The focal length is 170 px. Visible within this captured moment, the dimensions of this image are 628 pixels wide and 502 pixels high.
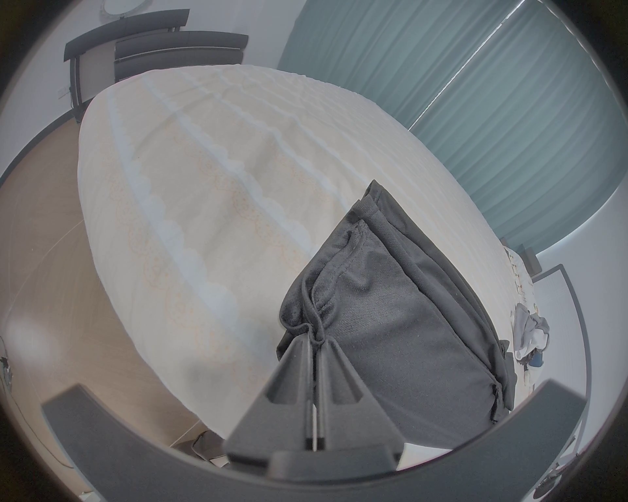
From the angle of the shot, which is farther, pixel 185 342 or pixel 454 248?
pixel 454 248

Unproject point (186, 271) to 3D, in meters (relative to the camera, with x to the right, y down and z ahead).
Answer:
(-0.078, 0.012, 0.089)

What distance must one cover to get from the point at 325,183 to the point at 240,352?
0.178 meters

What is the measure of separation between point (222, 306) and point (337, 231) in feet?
0.368

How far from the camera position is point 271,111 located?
0.222 metres

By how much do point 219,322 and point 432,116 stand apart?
1.749m

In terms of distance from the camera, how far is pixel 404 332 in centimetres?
14.0

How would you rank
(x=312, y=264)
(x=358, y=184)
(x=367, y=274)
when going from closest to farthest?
(x=312, y=264), (x=367, y=274), (x=358, y=184)

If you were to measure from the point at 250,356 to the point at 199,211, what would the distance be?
4.12 inches

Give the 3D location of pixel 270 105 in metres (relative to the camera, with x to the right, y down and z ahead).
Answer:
(-0.074, -0.257, 0.236)

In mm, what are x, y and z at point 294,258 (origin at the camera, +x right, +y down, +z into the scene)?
(-14, 5, 127)

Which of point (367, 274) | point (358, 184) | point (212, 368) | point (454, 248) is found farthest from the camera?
point (454, 248)

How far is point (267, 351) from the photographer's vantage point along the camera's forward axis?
9.0cm

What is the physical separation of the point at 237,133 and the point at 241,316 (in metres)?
0.195

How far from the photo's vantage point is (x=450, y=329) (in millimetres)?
167

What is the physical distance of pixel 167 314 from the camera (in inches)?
2.95

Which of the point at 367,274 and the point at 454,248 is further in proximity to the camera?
the point at 454,248

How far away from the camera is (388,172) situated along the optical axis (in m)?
0.287

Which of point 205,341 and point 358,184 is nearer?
point 205,341

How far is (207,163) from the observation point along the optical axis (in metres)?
0.129

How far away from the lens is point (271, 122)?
20.1 cm

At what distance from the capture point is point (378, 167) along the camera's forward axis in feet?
0.912

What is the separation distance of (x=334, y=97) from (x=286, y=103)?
1.103 ft
